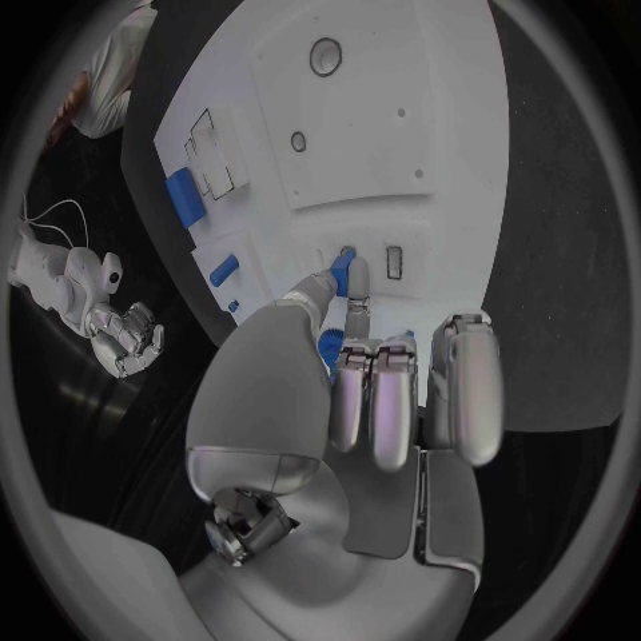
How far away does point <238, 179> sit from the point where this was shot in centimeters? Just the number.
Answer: 13.5
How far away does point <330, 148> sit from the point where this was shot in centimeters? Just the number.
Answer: 9.8
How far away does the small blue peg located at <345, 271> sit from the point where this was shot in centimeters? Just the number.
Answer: 12.6
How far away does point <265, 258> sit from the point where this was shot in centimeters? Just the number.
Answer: 19.4
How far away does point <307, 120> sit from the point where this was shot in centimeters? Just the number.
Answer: 9.2
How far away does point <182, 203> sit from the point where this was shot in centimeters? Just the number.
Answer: 16.5
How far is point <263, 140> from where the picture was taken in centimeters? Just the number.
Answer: 11.8
